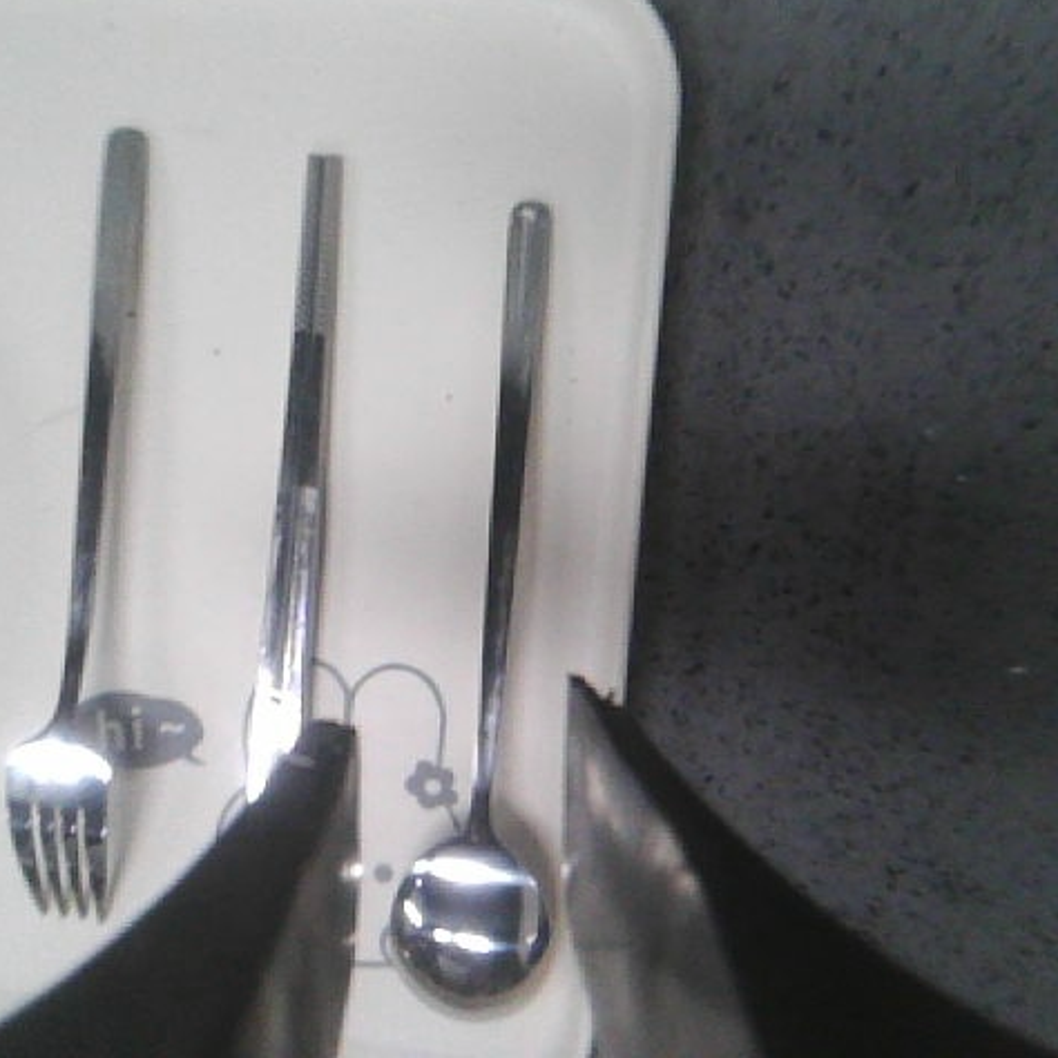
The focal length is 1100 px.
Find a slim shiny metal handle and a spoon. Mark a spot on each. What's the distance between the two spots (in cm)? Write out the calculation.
Slim shiny metal handle: at (530, 231), depth: about 24.6 cm
Spoon: at (469, 929), depth: about 24.8 cm
Difference across the image: about 15.7 cm
Depth difference = 24.8 - 24.6 = 0.2 cm
Straight-line distance = sqrt(difference across the image^2 + depth difference^2) = sqrt(15.7^2 + 0.2^2) = 15.7 cm
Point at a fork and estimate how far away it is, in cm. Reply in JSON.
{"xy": [59, 777], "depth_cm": 25.1}
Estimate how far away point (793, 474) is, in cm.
24.3
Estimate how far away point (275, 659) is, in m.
0.26
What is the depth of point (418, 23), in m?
0.25
